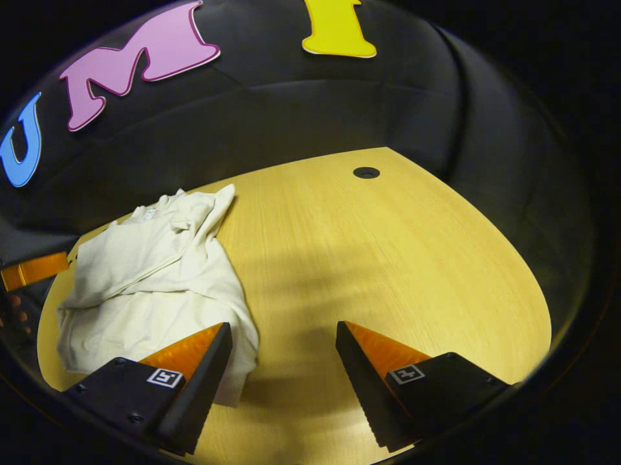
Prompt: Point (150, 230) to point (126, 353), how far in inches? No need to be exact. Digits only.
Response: 12

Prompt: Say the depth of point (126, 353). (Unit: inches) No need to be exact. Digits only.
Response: 5

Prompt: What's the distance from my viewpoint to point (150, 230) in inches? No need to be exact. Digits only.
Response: 13

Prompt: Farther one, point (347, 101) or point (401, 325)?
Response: point (347, 101)

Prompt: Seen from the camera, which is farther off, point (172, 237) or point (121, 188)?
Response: point (121, 188)

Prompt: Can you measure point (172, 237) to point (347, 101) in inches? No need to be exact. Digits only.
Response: 19

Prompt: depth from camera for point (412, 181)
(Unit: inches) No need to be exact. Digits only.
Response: 15

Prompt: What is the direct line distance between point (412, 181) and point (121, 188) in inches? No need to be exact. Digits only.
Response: 28

